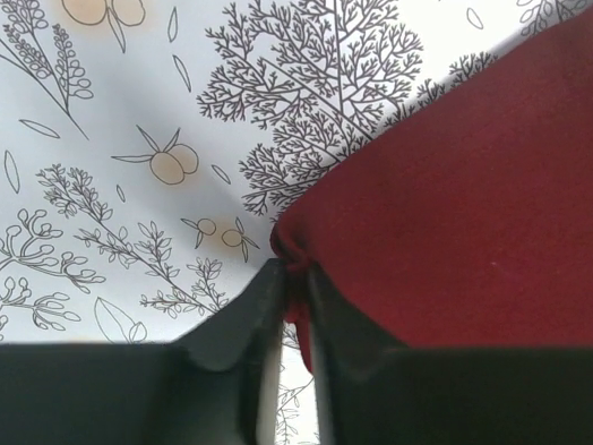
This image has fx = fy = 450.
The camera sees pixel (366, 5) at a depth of 10.9 centimeters.
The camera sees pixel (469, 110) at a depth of 13.3 centimeters.
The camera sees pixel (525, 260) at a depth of 16.6 centimeters.
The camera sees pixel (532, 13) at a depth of 10.9 centimeters.
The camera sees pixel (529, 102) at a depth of 13.1 centimeters.
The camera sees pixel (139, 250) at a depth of 14.8 centimeters.
